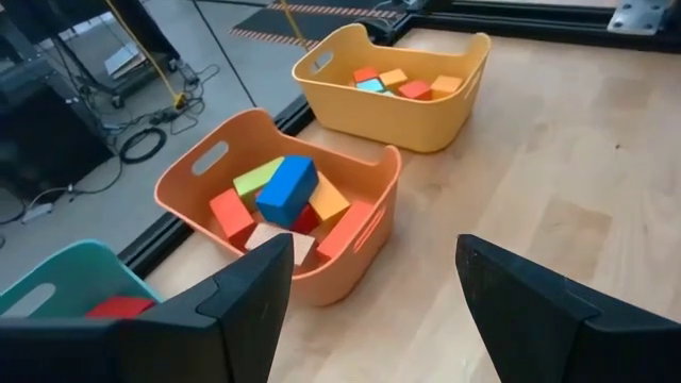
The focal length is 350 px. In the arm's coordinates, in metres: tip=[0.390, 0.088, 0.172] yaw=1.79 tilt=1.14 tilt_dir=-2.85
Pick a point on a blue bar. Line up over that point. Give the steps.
Blue bar: at (287, 190)
Spot straight below the gripper: below the picture
Error right in the picture ≈ -0.077 m
Error up in the picture ≈ 0.151 m
Picture right, in the arm's axes = (cos(yaw), sin(yaw)) = (cos(1.79), sin(1.79)) = (-0.217, 0.976)
Picture up, in the arm's axes = (-sin(yaw), cos(yaw)) = (-0.976, -0.217)
Move = error right × picture right + error up × picture up = -0.077 × (-0.217, 0.976) + 0.151 × (-0.976, -0.217) = (-0.131, -0.108) m
Target = tip + move = (0.390, 0.088) + (-0.131, -0.108) = (0.259, -0.020) m
Length of the move = √((-0.131)² + (-0.108)²) = 0.170 m
Lined up before moving (within 0.02 m)? 0.170 ≥ 0.02, so no
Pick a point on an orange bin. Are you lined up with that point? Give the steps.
Orange bin: at (202, 169)
Spot straight below the gripper: below the picture
Error right in the picture ≈ -0.175 m
Error up in the picture ≈ 0.204 m
Picture right, in the arm's axes = (cos(yaw), sin(yaw)) = (cos(1.79), sin(1.79)) = (-0.217, 0.976)
Picture up, in the arm's axes = (-sin(yaw), cos(yaw)) = (-0.976, -0.217)
Move = error right × picture right + error up × picture up = -0.175 × (-0.217, 0.976) + 0.204 × (-0.976, -0.217) = (-0.161, -0.215) m
Target = tip + move = (0.390, 0.088) + (-0.161, -0.215) = (0.229, -0.127) m
Length of the move = √((-0.161)² + (-0.215)²) = 0.269 m
Lined up (within 0.02 m)? 0.269 ≥ 0.02, so no
